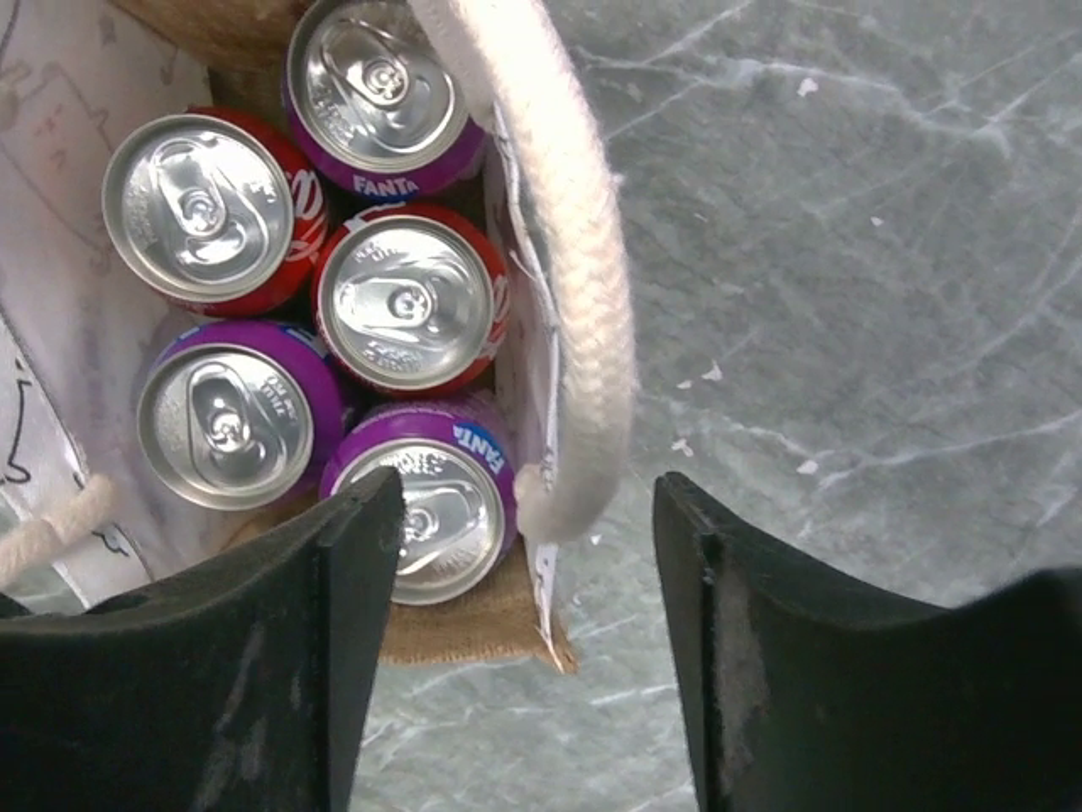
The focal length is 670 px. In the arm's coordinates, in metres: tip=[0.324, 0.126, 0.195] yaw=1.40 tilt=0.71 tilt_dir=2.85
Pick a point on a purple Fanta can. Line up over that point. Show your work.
Purple Fanta can: at (242, 405)
Spot straight below the gripper: (539, 476)
Gap right in the image ≈ -0.088 m
Gap up in the image ≈ 0.004 m
Image right, in the arm's axes = (cos(yaw), sin(yaw)) = (cos(1.40), sin(1.40)) = (0.170, 0.985)
Image up, in the arm's axes = (-sin(yaw), cos(yaw)) = (-0.985, 0.170)
Move = gap right · image right + gap up · image up = -0.088 · (0.170, 0.985) + 0.004 · (-0.985, 0.170) = (-0.019, -0.086) m
Goal = tip + move = (0.324, 0.126) + (-0.019, -0.086) = (0.305, 0.040) m
Length of the move = √((-0.019)² + (-0.086)²) = 0.088 m
Already lined up (within 0.02 m)? 0.088 ≥ 0.02, so no
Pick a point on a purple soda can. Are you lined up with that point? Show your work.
Purple soda can: at (445, 447)
Spot straight below the gripper: (539, 476)
Gap right in the image ≈ -0.025 m
Gap up in the image ≈ -0.008 m (as if seen from straight overhead; perspective puts the point's pixel above the landing spot)
Image right, in the arm's axes = (cos(yaw), sin(yaw)) = (cos(1.40), sin(1.40)) = (0.170, 0.985)
Image up, in the arm's axes = (-sin(yaw), cos(yaw)) = (-0.985, 0.170)
Move = gap right · image right + gap up · image up = -0.025 · (0.170, 0.985) + (-0.008) · (-0.985, 0.170) = (0.004, -0.026) m
Goal = tip + move = (0.324, 0.126) + (0.004, -0.026) = (0.328, 0.100) m
Length of the move = √(0.004² + (-0.026)²) = 0.026 m
Lined up (within 0.02 m)? 0.026 ≥ 0.02, so no
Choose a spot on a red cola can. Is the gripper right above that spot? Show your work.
Red cola can: at (212, 202)
Spot straight below the gripper: (539, 476)
Gap right in the image ≈ -0.092 m
Gap up in the image ≈ 0.065 m
Image right, in the arm's axes = (cos(yaw), sin(yaw)) = (cos(1.40), sin(1.40)) = (0.170, 0.985)
Image up, in the arm's axes = (-sin(yaw), cos(yaw)) = (-0.985, 0.170)
Move = gap right · image right + gap up · image up = -0.092 · (0.170, 0.985) + 0.065 · (-0.985, 0.170) = (-0.080, -0.080) m
Goal = tip + move = (0.324, 0.126) + (-0.080, -0.080) = (0.244, 0.046) m
Length of the move = √((-0.080)² + (-0.080)²) = 0.113 m
Lined up (within 0.02 m)? 0.113 ≥ 0.02, so no
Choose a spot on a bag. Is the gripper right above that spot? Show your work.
Bag: at (85, 330)
Spot straight below the gripper: (539, 476)
Gap right in the image ≈ -0.149 m
Gap up in the image ≈ 0.025 m
Image right, in the arm's axes = (cos(yaw), sin(yaw)) = (cos(1.40), sin(1.40)) = (0.170, 0.985)
Image up, in the arm's axes = (-sin(yaw), cos(yaw)) = (-0.985, 0.170)
Move = gap right · image right + gap up · image up = -0.149 · (0.170, 0.985) + 0.025 · (-0.985, 0.170) = (-0.050, -0.143) m
Goal = tip + move = (0.324, 0.126) + (-0.050, -0.143) = (0.274, -0.017) m
Length of the move = √((-0.050)² + (-0.143)²) = 0.151 m
Lined up (within 0.02 m)? 0.151 ≥ 0.02, so no
